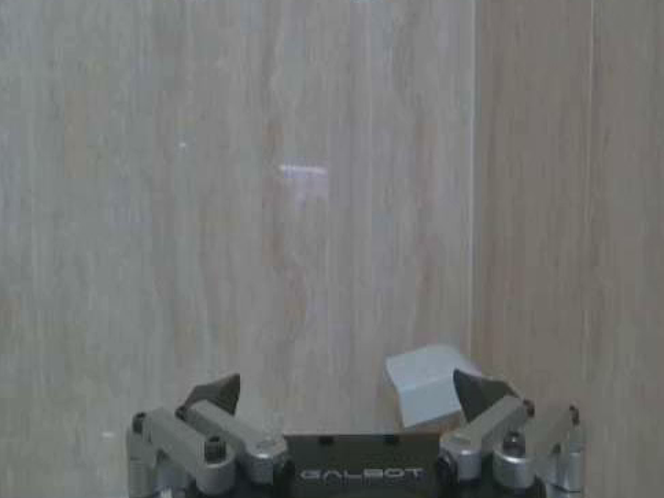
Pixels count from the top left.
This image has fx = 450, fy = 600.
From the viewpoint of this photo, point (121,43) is 60 cm away.
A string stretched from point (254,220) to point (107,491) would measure 34 cm.
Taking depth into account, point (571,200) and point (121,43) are 57 cm apart.
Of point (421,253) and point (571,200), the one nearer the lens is point (571,200).
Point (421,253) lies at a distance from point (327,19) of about 28 cm.
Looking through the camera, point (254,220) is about 62 cm away.
